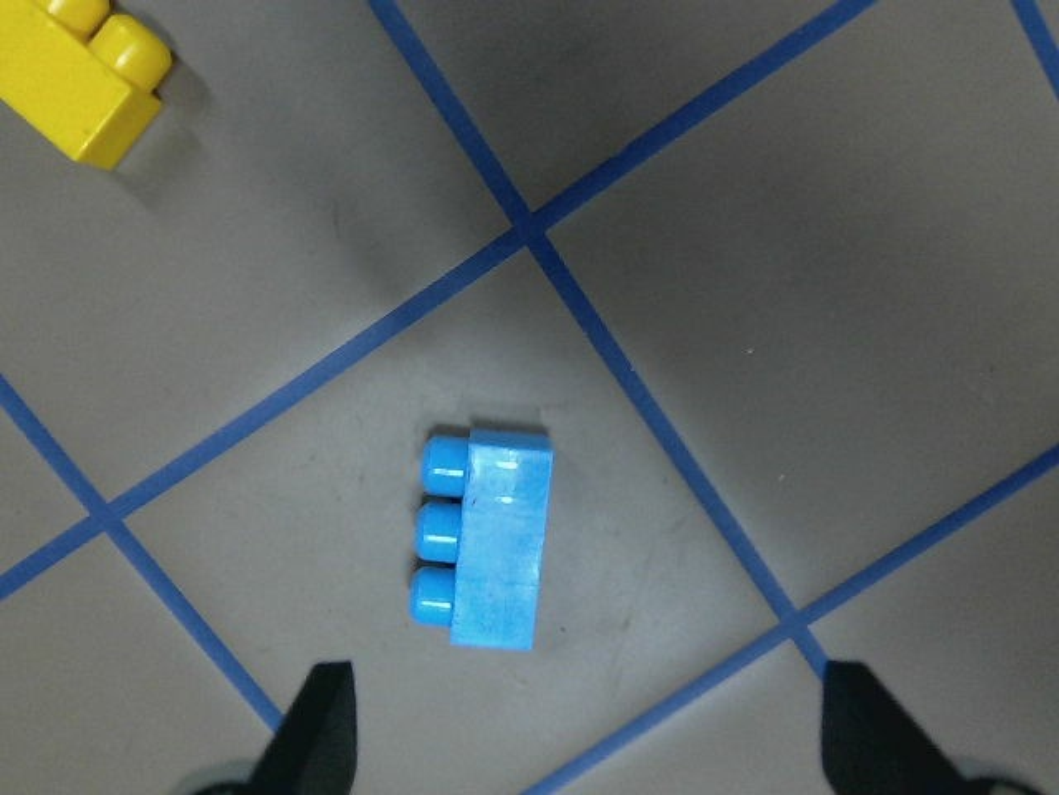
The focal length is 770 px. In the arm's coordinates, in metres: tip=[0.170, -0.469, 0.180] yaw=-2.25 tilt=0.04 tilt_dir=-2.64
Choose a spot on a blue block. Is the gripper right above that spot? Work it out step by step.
Blue block: pixel (490, 534)
Spot straight below the gripper: (549, 481)
Gap right in the image: about -0.026 m
Gap up in the image: about -0.024 m
Image right, in the arm's axes = (cos(yaw), sin(yaw)) = (cos(-2.25), sin(-2.25)) = (-0.628, -0.778)
Image up, in the arm's axes = (-sin(yaw), cos(yaw)) = (0.778, -0.628)
Move = gap right * image right + gap up * image up = -0.026 * (-0.628, -0.778) + (-0.024) * (0.778, -0.628) = (-0.002, 0.035) m
Goal = tip + move = (0.170, -0.469) + (-0.002, 0.035) = (0.168, -0.434) m
Distance to move = sqrt((-0.002)^2 + 0.035^2) = 0.035 m
Lined up (within 0.02 m)? 0.035 >= 0.02, so no
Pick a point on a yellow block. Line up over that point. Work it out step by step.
Yellow block: pixel (83, 86)
Spot straight below the gripper: (549, 481)
Gap right in the image: about -0.178 m
Gap up in the image: about 0.163 m
Image right, in the arm's axes = (cos(yaw), sin(yaw)) = (cos(-2.25), sin(-2.25)) = (-0.628, -0.778)
Image up, in the arm's axes = (-sin(yaw), cos(yaw)) = (0.778, -0.628)
Move = gap right * image right + gap up * image up = -0.178 * (-0.628, -0.778) + 0.163 * (0.778, -0.628) = (0.239, 0.036) m
Goal = tip + move = (0.170, -0.469) + (0.239, 0.036) = (0.409, -0.433) m
Distance to move = sqrt(0.239^2 + 0.036^2) = 0.242 m
Lined up before moving (within 0.02 m)? 0.242 >= 0.02, so no
